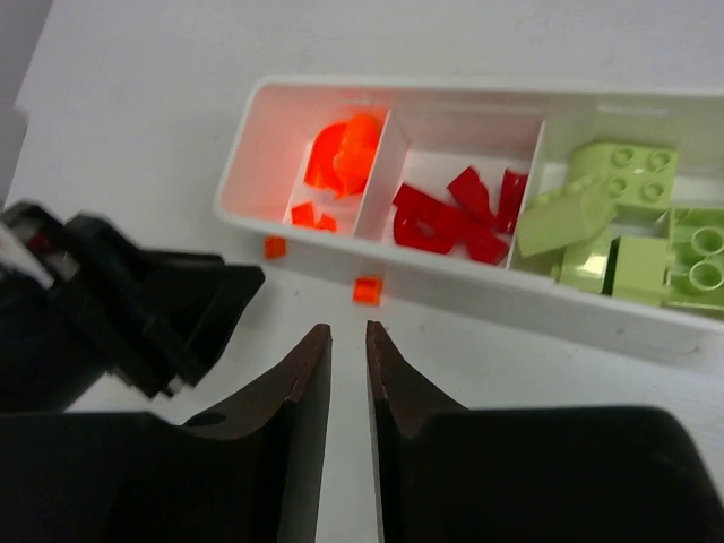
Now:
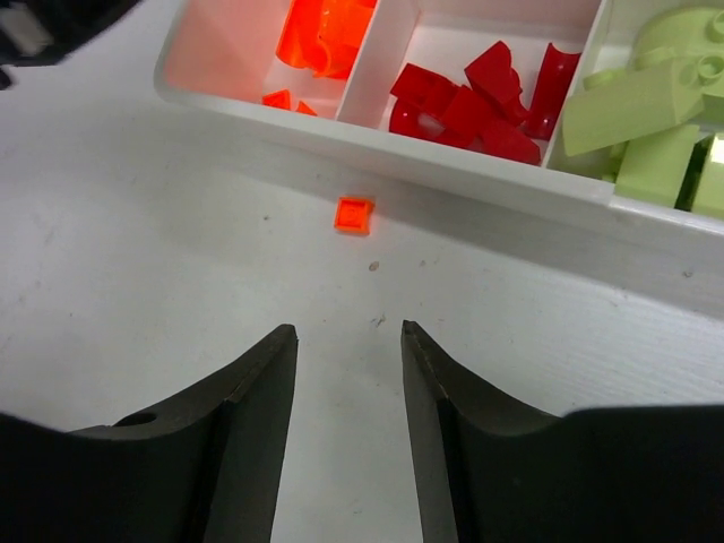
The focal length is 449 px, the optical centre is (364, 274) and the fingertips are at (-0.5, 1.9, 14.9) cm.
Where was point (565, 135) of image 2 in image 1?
[518, 243]
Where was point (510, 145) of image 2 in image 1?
[484, 243]
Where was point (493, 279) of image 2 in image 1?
[478, 340]
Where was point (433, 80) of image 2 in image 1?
[424, 199]
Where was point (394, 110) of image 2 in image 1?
[396, 217]
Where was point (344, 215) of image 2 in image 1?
[360, 290]
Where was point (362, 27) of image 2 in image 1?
[368, 163]
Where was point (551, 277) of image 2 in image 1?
[521, 337]
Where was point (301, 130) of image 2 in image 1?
[328, 245]
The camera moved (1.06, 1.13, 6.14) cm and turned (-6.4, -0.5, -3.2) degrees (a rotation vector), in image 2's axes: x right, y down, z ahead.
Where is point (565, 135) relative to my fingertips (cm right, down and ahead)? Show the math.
Same point in image 1: (518, 243)
Lens distortion: small
With the camera's turn undone = (518, 243) rotated by (6.4, 0.5, 3.2) degrees = (527, 201)
Disparity in y = 201 − 135 = 66 px
Pixels from centre = 201 − 274 = -73 px
Depth = (focal length × move down − pixels from centre × move ahead) / disparity = (449 × 1.13 − (-73) × 6.14) / 66 = (507.37 − (-448.22)) / 66 = 955.59 / 66 = 14.5 cm
Right of the camera ≈ 6.6 cm
Down from the camera ≈ -4.6 cm
From the fingertips = (right, down, depth) − fingertips = (6.6, -4.6, 14.5) − (-0.5, 1.9, 14.9) = (7.1, -6.5, -0.4) cm
Between the fingers? no
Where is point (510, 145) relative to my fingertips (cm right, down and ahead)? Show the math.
Same point in image 1: (484, 243)
Lens distortion: small
With the camera's turn undone = (484, 243) rotated by (6.4, 0.5, 3.2) degrees = (493, 199)
Disparity in y = 199 − 145 = 54 px
Pixels from centre = 199 − 274 = -75 px
Depth = (focal length × move down − pixels from centre × move ahead) / disparity = (449 × 1.13 − (-75) × 6.14) / 54 = (507.37 − (-460.5)) / 54 = 967.87 / 54 = 17.9 cm
Right of the camera = (x − centre x) × depth / focal length = (510 − 364) × 17.9 / 449 = 5.8 cm
Down from the camera = (y − centre y) × depth / focal length = (145 − 274) × 17.9 / 449 = -5.1 cm
From the fingertips = (right, down, depth) − fingertips = (5.8, -5.1, 17.9) − (-0.5, 1.9, 14.9) = (6.3, -7.0, 3.0) cm
Between the fingers? no
